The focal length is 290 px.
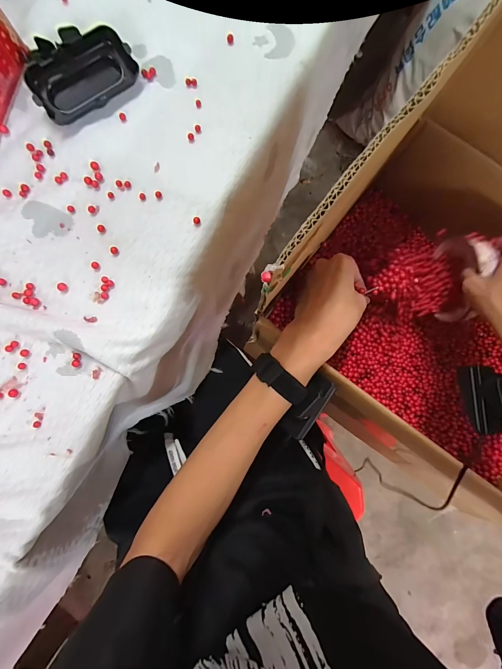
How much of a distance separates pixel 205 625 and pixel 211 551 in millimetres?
66

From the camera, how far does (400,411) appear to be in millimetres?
440

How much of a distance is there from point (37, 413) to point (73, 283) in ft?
0.439

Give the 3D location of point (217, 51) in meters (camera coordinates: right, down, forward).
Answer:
(-0.040, -0.334, 0.346)

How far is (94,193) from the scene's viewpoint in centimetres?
31.4

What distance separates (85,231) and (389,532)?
1.228m

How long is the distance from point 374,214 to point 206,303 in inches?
12.00

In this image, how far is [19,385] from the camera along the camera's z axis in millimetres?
290

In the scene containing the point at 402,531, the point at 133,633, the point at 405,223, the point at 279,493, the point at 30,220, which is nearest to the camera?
the point at 133,633

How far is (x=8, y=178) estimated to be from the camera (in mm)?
318

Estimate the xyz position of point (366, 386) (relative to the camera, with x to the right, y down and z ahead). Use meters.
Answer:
(0.171, 0.077, 0.435)

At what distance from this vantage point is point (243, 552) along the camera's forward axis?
34.9 centimetres

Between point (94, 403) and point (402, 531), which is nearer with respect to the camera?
point (94, 403)

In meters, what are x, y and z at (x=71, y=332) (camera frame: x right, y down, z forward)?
(-0.172, -0.002, 0.281)

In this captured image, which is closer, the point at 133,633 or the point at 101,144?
the point at 133,633

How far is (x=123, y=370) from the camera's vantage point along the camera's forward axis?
11.42 inches

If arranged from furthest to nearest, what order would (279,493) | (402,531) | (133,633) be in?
(402,531), (279,493), (133,633)

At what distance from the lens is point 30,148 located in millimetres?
316

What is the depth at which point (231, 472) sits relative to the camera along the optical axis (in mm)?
272

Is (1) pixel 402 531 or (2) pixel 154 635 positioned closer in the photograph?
(2) pixel 154 635

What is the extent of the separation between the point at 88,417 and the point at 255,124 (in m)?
0.359

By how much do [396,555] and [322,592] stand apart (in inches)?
35.43

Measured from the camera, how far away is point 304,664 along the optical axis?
249 mm
